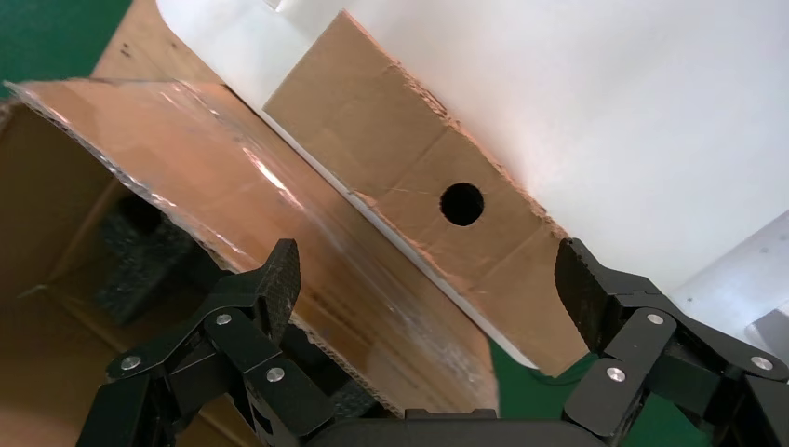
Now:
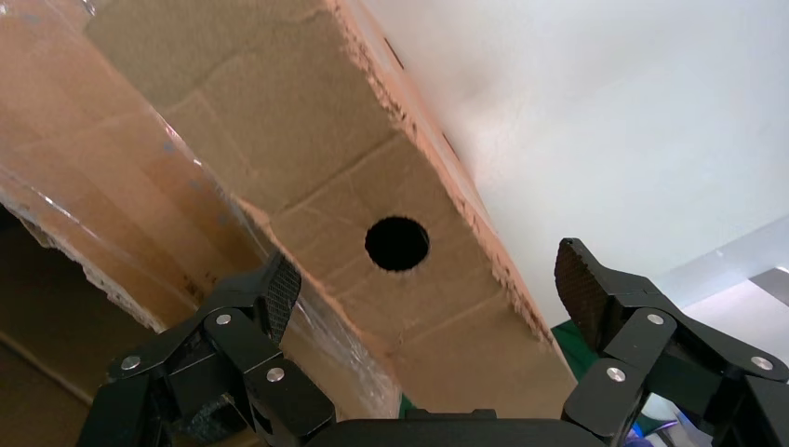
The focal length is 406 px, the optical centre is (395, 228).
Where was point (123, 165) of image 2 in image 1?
[256, 215]
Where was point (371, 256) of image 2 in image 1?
[446, 216]
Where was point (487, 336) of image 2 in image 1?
[540, 262]
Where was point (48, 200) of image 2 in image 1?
[221, 238]
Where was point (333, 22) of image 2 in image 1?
[397, 71]
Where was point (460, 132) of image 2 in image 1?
[505, 152]
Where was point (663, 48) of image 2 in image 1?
[672, 41]
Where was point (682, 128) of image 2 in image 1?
[714, 104]
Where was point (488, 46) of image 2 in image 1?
[513, 76]
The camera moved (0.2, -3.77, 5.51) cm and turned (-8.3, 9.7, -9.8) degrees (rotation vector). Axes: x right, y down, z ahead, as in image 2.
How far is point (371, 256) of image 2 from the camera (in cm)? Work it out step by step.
Same point in image 1: (446, 216)
Lens distortion: small
Corrected for the turn = (446, 216) rotated by (8.3, -9.7, 9.8) degrees = (384, 160)
Disparity in y = 160 − 256 = -96 px
Pixels from centre = 160 − 228 = -68 px
Depth = (focal length × move down − pixels from centre × move ahead) / disparity = (406 × (-3.77) − (-68) × 5.51) / (-96) = (-1530.62 − (-374.68)) / (-96) = -1155.94 / (-96) = 12.0 cm
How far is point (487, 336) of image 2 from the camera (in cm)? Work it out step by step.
Same point in image 1: (540, 262)
Lens distortion: small
Corrected for the turn = (540, 262) rotated by (8.3, -9.7, 9.8) degrees = (463, 220)
Disparity in y = 220 − 336 = -116 px
Pixels from centre = 220 − 228 = -8 px
Depth = (focal length × move down − pixels from centre × move ahead) / disparity = (406 × (-3.77) − (-8) × 5.51) / (-116) = (-1530.62 − (-44.08)) / (-116) = -1486.54 / (-116) = 12.8 cm
